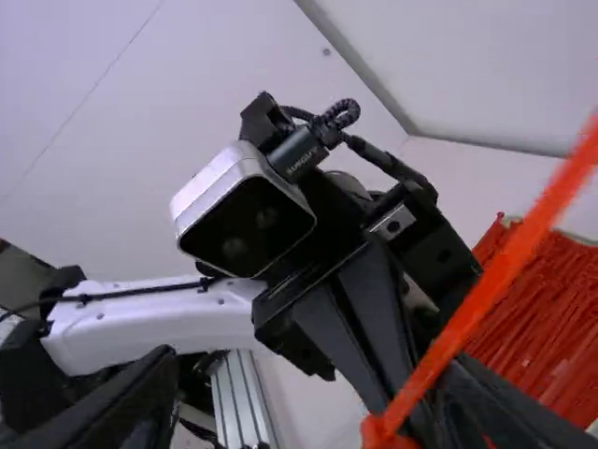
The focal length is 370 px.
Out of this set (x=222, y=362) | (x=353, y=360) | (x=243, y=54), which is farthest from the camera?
(x=222, y=362)

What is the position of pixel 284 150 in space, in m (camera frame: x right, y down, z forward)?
(-0.006, -0.028, 0.132)

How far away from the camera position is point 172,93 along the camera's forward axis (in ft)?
2.473

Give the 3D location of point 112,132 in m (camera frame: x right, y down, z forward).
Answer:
(-0.383, -0.197, 0.742)

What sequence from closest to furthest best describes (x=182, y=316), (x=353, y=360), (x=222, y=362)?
(x=353, y=360), (x=182, y=316), (x=222, y=362)

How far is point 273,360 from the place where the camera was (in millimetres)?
794

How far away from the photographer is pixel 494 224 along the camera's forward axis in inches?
22.78

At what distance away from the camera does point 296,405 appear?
0.666 metres

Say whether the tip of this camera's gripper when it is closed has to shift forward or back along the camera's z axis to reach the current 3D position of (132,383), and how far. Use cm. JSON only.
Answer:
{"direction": "back", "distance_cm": 2.3}

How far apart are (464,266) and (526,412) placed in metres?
0.116

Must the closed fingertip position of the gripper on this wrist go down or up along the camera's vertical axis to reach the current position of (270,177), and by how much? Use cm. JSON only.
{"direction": "up", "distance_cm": 5.2}

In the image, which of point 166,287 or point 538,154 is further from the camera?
point 538,154

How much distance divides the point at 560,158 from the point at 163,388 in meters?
0.689

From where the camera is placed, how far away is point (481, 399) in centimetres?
6.7

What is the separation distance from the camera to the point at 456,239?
0.536 feet

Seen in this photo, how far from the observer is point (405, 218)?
16.1cm

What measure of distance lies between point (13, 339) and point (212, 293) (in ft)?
0.481

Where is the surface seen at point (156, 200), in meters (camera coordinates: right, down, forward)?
(-0.317, -0.062, 0.807)

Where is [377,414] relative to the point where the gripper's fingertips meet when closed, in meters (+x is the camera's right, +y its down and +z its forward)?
(0.024, 0.024, 0.020)

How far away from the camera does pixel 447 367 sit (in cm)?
8.1

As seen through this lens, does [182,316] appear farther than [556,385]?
No

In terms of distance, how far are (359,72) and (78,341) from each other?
2.627 feet

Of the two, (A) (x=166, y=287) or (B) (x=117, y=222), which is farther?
(B) (x=117, y=222)

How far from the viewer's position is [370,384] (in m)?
0.120

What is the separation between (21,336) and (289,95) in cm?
69.9

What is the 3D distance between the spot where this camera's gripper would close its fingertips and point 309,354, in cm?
9.1

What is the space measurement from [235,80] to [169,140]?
19.1cm
